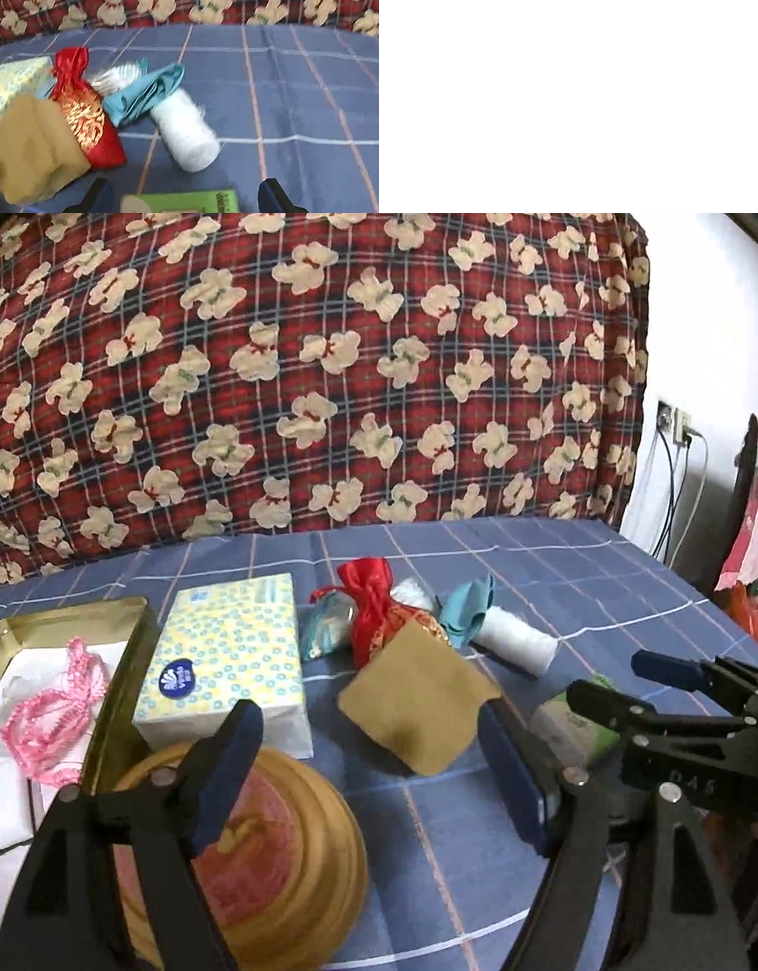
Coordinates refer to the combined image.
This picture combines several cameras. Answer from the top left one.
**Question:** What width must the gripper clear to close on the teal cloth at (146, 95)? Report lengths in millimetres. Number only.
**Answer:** 27

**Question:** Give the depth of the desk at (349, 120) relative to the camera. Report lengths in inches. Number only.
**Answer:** 8.5

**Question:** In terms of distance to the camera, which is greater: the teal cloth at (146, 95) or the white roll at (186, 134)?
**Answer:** teal cloth

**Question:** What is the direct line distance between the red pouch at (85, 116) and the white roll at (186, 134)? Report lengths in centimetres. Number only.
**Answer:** 7.8

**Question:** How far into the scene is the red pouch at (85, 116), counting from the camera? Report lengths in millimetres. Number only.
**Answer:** 187

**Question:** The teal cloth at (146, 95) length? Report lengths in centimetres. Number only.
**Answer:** 7.4

